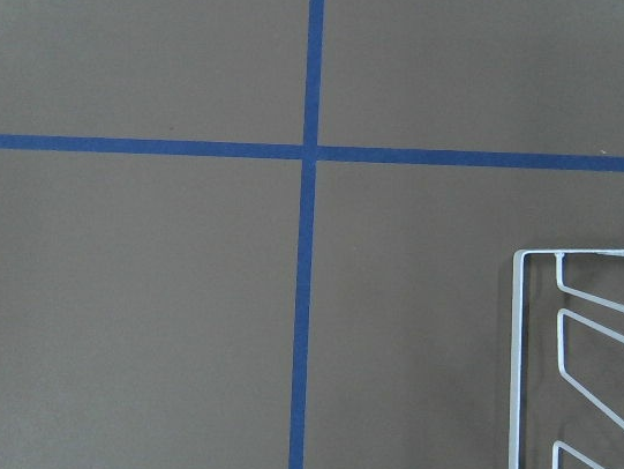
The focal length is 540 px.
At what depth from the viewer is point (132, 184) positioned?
36.8 cm

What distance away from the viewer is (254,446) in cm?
37.0

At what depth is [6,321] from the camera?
0.370m

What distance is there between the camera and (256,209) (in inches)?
14.46

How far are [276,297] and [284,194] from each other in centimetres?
7.1

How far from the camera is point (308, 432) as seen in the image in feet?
1.215

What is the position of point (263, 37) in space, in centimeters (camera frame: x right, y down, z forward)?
(-3.3, -13.5, 36.4)

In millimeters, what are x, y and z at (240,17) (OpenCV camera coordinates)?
(-49, -148, 364)

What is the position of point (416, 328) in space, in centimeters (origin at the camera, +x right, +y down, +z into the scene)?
(7.1, 6.4, 36.8)

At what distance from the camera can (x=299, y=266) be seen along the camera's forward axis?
1.208 ft

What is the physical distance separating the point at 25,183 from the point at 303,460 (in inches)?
10.73

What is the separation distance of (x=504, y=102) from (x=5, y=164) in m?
0.347

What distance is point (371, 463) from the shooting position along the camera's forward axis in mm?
370

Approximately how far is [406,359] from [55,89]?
0.306 meters

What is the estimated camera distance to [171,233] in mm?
368

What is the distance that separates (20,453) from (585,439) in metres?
0.391

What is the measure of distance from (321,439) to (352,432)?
22 millimetres

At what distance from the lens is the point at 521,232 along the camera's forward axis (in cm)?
36.6
